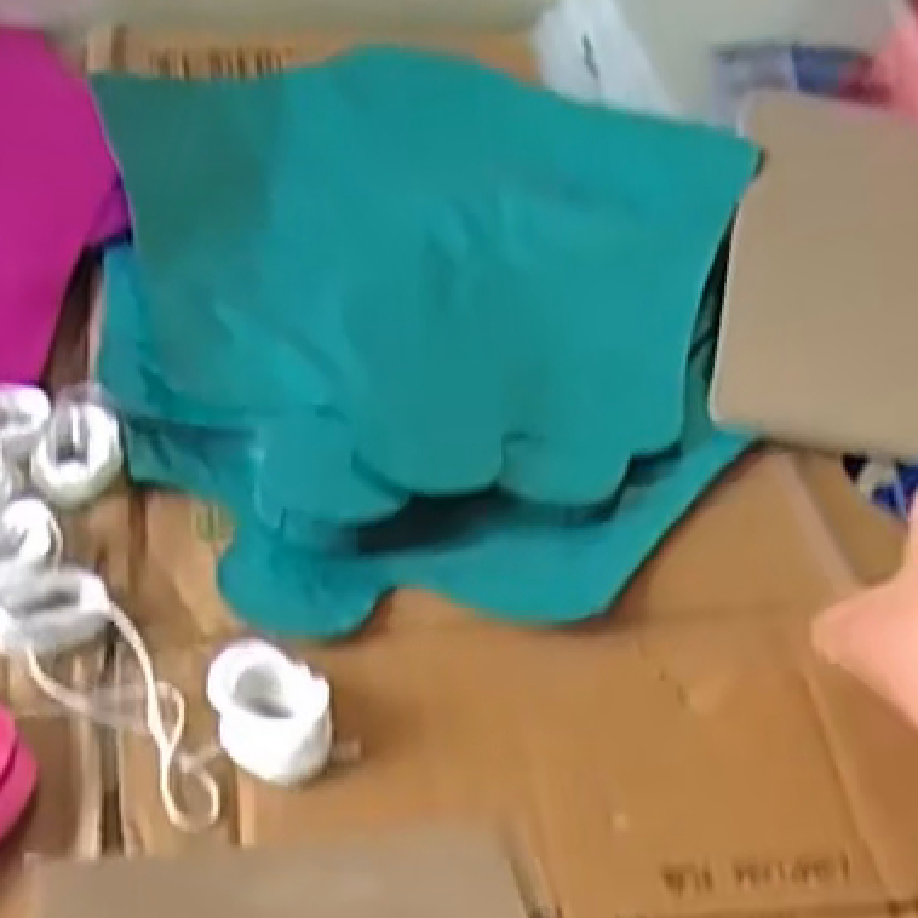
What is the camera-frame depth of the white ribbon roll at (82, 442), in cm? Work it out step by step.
Edge pixels: (76, 391), (76, 508)
Real span parallel to the image plane ~ 3.5 cm
Span in pixels = 508 - 391 = 117 px
Focal length ~ 1530 px
Distance from the camera = focal length * real span / span in pixels = 1530 * 3.5 / 117 = 45.8 cm
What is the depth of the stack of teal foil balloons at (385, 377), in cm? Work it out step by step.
Edge pixels: (98, 342), (710, 342)
Real span parallel to the image plane ~ 21.0 cm
Span in pixels = 710 - 98 = 612 px
Distance from the camera = focal length * real span / span in pixels = 1530 * 21.0 / 612 = 52.5 cm
